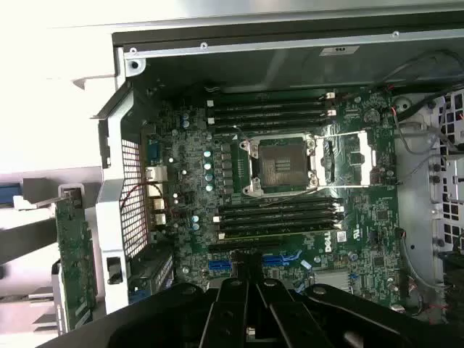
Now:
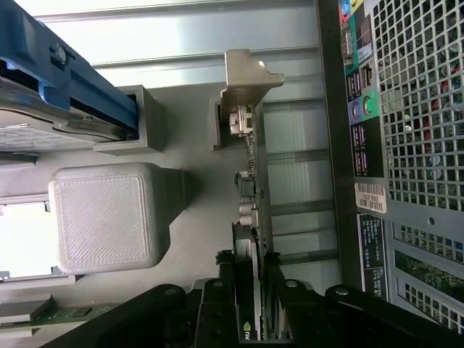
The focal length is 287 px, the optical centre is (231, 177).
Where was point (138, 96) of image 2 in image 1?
[20, 184]
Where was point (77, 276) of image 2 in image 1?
out of view
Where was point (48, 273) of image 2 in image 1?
out of view
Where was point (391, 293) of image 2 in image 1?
hidden
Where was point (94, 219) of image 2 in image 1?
out of view
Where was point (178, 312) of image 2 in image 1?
on the gripper
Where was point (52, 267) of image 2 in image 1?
out of view
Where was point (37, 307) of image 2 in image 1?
out of view
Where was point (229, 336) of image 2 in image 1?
on the gripper
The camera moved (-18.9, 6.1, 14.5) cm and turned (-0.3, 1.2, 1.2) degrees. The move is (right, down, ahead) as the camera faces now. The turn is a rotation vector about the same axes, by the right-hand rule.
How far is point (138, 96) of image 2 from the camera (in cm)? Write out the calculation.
In image 1: (20, 184)
Lens distortion: small
With the camera's turn undone = (20, 184) rotated by (0.3, -1.2, -1.2) degrees = (11, 187)
Parallax in x = 11 - 138 = -127 px
Pixels from centre = 11 - 231 = -220 px
Depth = (focal length * move right - pixels from centre * move ahead) / parallax = (287 * (-18.9) - (-220) * 14.5) / (-127) = (-5424.3 - (-3190)) / (-127) = -2234.3 / (-127) = 17.6 cm
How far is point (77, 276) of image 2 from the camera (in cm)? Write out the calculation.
In image 1: out of view, so can't triangulate
Depth ~ 19.8 cm
